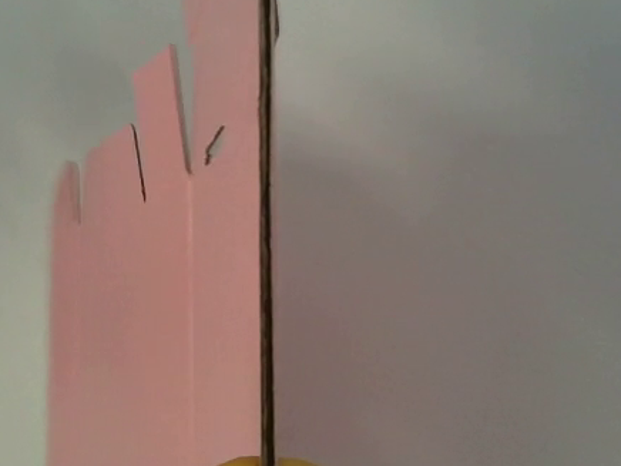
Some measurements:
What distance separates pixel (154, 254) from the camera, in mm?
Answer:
about 331 millimetres
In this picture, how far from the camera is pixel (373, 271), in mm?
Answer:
about 284 millimetres
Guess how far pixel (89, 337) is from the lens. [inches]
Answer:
about 13.1 inches
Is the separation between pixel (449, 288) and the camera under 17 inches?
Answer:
yes
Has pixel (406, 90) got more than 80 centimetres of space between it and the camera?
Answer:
no
